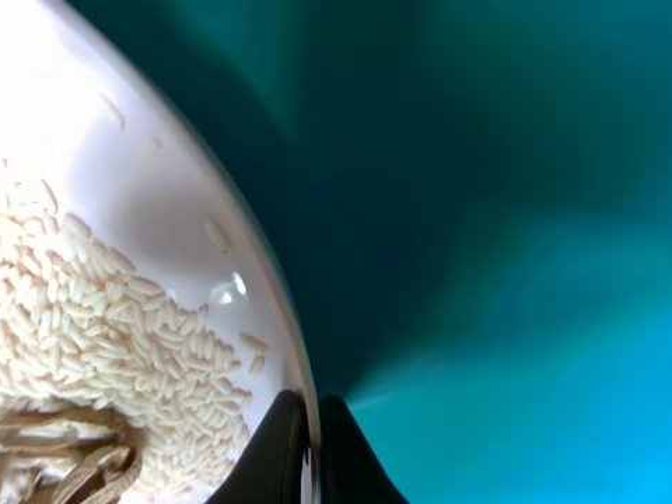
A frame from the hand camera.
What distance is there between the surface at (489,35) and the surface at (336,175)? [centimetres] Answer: Just about 3.2 cm.
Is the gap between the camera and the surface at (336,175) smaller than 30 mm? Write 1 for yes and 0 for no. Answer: 0
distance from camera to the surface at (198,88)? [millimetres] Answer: Around 75 mm.
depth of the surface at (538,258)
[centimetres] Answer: Estimated at 8.4 cm.
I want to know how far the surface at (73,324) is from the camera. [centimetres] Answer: The surface at (73,324) sits about 8.7 cm away.
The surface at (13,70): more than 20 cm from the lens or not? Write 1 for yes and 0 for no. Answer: 0
